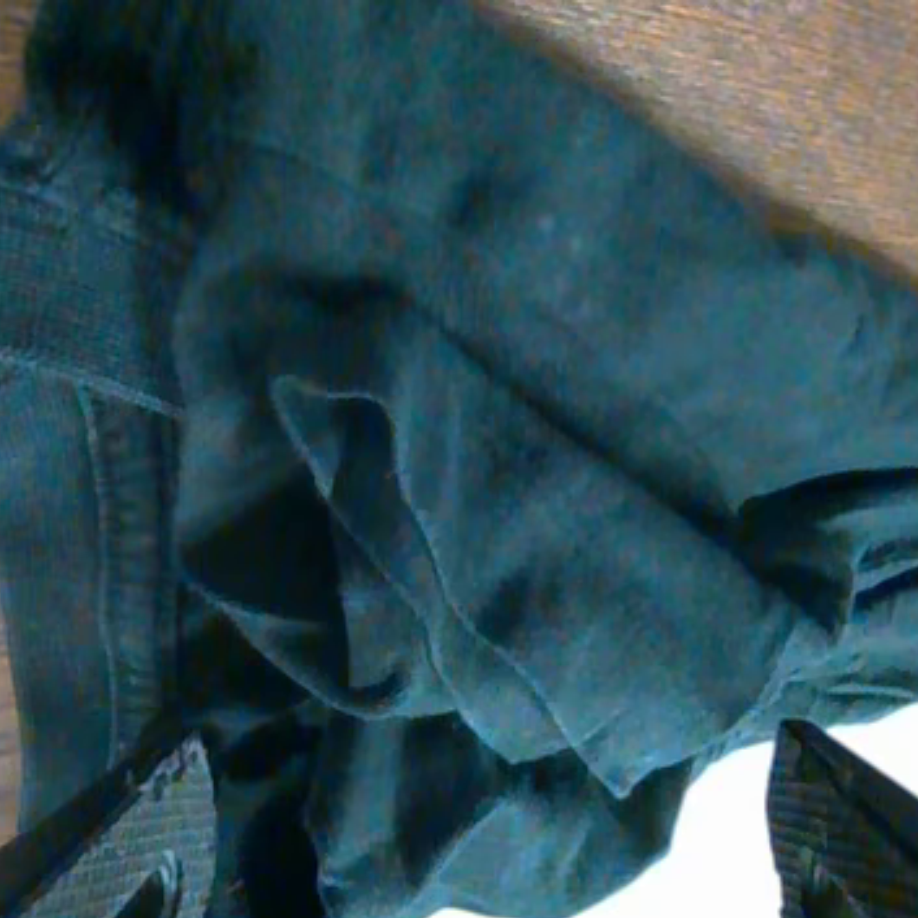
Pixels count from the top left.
| Up or down in image to aim the jaws at the dark fabric at column 508, row 482 | up |
| the dark fabric at column 508, row 482 depth along approach from the fingertips (inches) | 2 |
